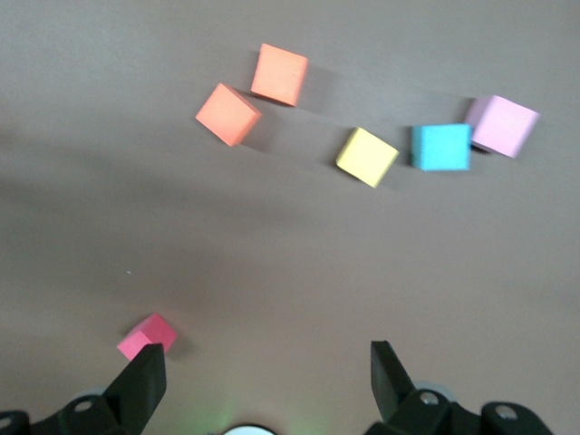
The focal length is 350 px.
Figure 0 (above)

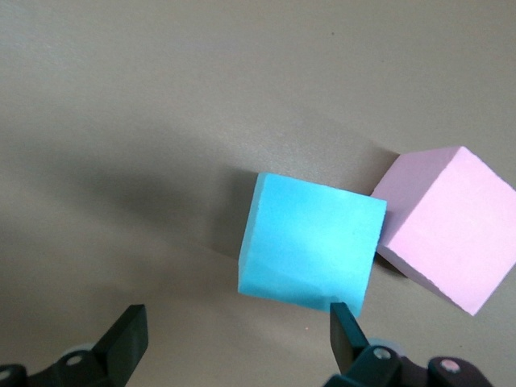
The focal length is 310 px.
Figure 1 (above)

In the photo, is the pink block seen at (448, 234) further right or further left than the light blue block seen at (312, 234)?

right

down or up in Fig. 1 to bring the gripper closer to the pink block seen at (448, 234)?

up

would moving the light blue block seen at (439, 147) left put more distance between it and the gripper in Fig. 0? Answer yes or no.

no

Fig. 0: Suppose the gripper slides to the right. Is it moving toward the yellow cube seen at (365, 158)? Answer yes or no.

yes

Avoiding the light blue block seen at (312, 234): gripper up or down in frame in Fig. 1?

down

